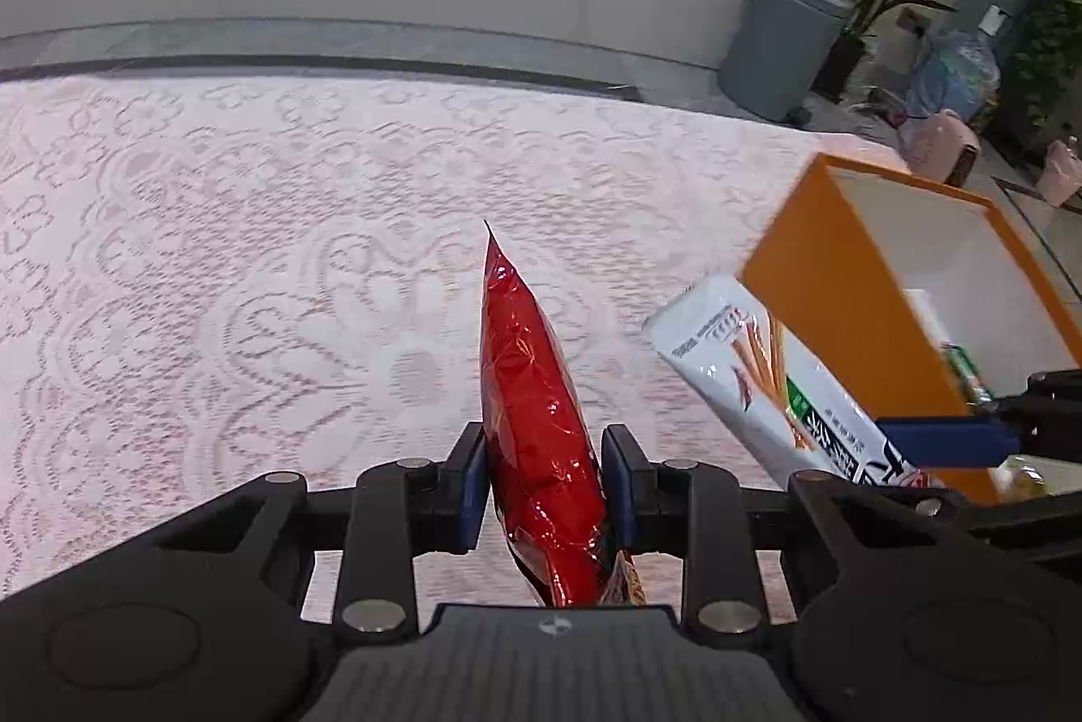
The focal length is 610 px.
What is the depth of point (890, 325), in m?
0.269
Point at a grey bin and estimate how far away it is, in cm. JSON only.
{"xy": [796, 15], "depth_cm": 128.9}
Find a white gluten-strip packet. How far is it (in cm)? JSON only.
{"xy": [765, 385], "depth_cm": 17.5}
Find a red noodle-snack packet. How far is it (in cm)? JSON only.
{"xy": [544, 469], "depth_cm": 11.5}
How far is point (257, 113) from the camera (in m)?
0.415
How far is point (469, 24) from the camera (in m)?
1.403
